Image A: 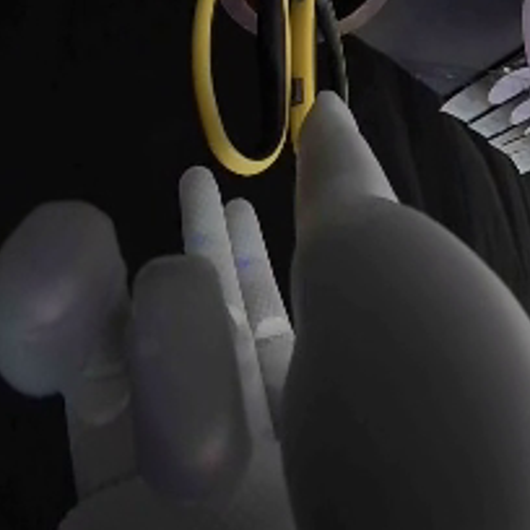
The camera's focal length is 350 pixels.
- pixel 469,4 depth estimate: 10.4 inches.
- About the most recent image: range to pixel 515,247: 49.8 inches.
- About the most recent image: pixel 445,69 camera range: 14.0 inches.
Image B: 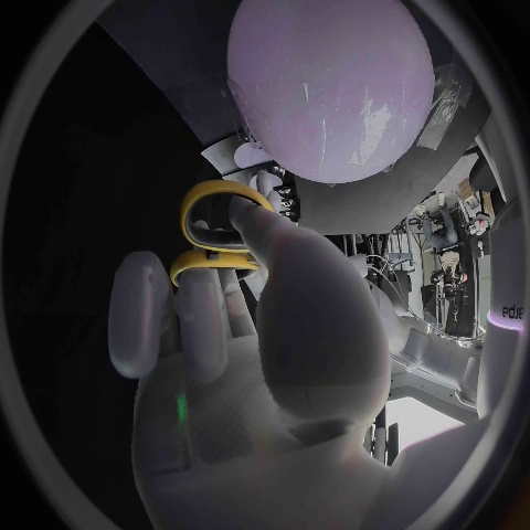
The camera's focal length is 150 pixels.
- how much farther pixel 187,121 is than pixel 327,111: 5.5 inches.
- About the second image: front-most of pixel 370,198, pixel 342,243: Pixel 370,198.
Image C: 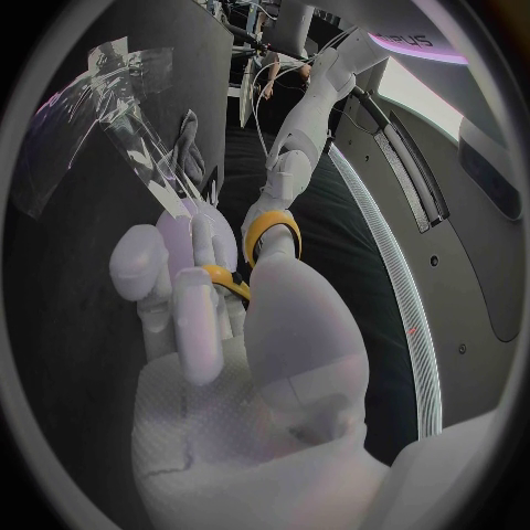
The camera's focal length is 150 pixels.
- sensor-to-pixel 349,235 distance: 52.5 inches.
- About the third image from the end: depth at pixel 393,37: 12.4 inches.
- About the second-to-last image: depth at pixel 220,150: 10.6 inches.
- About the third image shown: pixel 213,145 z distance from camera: 18.8 inches.
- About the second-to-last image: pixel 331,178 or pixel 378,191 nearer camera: Pixel 331,178.
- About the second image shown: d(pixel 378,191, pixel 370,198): 1.3 inches.
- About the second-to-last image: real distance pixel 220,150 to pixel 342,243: 62.1 inches.
